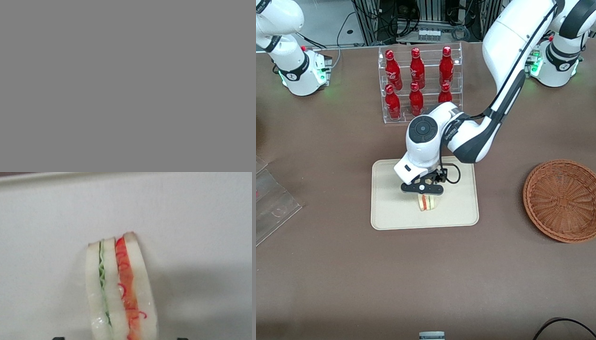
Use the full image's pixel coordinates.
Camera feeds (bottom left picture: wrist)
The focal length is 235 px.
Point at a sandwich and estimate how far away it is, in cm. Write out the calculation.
Pixel: (123, 315)
Opposite edges: (91, 327), (157, 319)
Size in the image = sqrt((157 - 91)^2 + (327 - 319)^2) = 66 px
True size ≈ 4.7 cm
Depth = focal length * true size / size in the image = 235 * 4.7 / 66 = 16.7 cm
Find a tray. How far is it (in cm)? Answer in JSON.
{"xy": [234, 231], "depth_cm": 22.8}
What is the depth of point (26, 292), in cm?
22.8
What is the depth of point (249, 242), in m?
0.230
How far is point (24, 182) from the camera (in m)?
0.215
